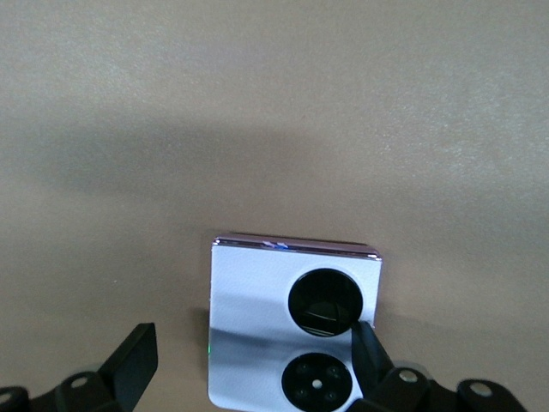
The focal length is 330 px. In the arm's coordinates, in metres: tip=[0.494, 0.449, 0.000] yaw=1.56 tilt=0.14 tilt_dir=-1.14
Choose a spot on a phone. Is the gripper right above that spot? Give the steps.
Phone: pixel (294, 323)
Going straight down, the gripper lands at: (254, 328)
Offset right in the image ≈ 0.021 m
Offset up in the image ≈ 0.012 m
Image right, in the arm's axes = (cos(yaw), sin(yaw)) = (cos(1.56), sin(1.56)) = (0.011, 1.000)
Image up, in the arm's axes = (-sin(yaw), cos(yaw)) = (-1.000, 0.011)
Move = offset right × image right + offset up × image up = 0.021 × (0.011, 1.000) + 0.012 × (-1.000, 0.011) = (-0.012, 0.021) m
Goal = tip + move = (0.494, 0.449) + (-0.012, 0.021) = (0.482, 0.470) m
Distance to move = √((-0.012)² + 0.021²) = 0.024 m
Lined up (within 0.02 m)? 0.024 ≥ 0.02, so no
